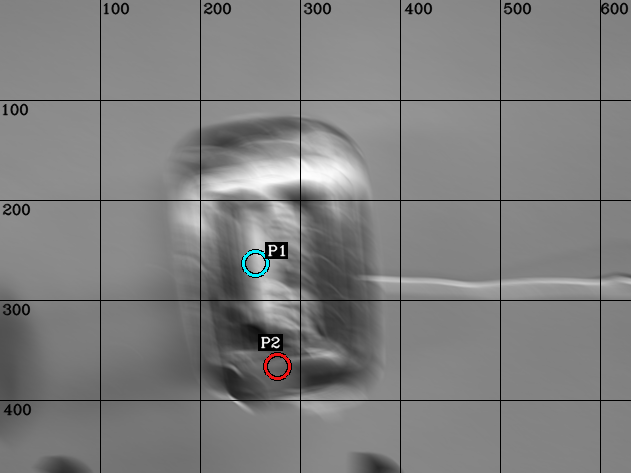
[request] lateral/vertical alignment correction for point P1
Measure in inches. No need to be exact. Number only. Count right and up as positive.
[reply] (+1, +2)
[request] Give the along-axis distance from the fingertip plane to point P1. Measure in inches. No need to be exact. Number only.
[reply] 10
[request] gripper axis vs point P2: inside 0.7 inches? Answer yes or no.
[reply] no
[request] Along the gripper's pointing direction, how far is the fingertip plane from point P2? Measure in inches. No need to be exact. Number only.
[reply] 10
